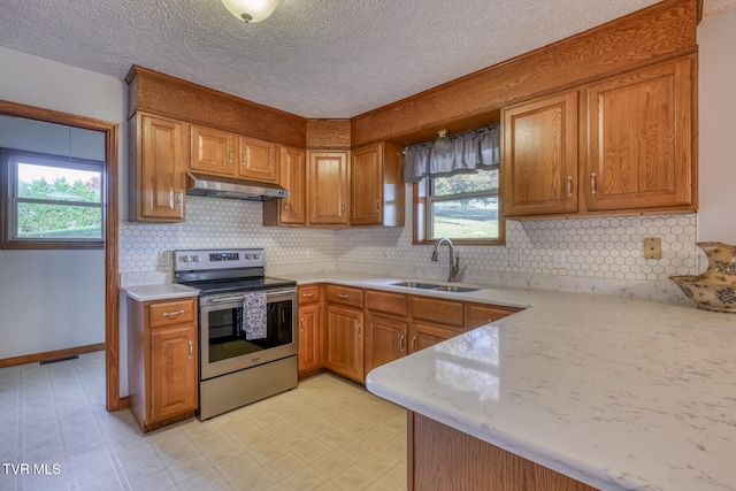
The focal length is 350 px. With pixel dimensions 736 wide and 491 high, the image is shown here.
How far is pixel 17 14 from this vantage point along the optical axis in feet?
5.97

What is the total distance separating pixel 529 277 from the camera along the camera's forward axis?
98.6 inches

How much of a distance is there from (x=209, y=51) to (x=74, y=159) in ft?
8.94

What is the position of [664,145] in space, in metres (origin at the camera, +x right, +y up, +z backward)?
(1.47, 0.50, -1.71)

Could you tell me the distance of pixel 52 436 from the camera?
2.19m

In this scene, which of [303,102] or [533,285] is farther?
[303,102]

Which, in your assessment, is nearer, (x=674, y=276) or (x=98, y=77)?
(x=674, y=276)

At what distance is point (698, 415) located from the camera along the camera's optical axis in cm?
65

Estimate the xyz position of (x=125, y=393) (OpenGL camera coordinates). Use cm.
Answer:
(-181, -111, -259)

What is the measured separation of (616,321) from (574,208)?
78 cm

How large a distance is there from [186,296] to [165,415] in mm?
783

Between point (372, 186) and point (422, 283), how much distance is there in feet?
3.29

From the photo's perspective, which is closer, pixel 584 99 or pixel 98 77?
pixel 584 99

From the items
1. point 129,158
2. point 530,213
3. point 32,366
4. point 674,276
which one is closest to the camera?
point 674,276

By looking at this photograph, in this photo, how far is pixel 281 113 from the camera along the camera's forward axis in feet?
10.4

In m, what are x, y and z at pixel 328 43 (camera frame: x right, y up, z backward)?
(-0.24, 1.21, -2.06)

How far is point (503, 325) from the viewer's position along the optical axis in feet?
4.47

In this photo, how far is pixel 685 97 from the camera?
5.45 ft

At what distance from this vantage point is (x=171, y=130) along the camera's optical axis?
2.55 m

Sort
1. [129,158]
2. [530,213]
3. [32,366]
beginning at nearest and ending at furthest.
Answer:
[530,213] → [129,158] → [32,366]

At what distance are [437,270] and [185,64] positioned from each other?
96.3 inches

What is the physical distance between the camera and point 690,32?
167cm

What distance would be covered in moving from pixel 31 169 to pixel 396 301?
398 cm
